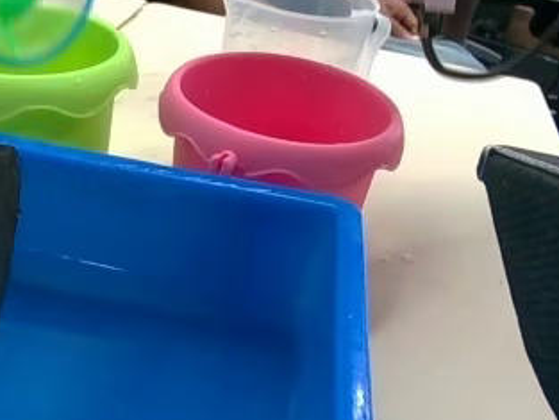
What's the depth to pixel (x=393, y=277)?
Around 0.385 m.
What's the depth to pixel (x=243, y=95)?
Around 0.402 m.
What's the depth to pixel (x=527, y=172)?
Around 0.091 m.
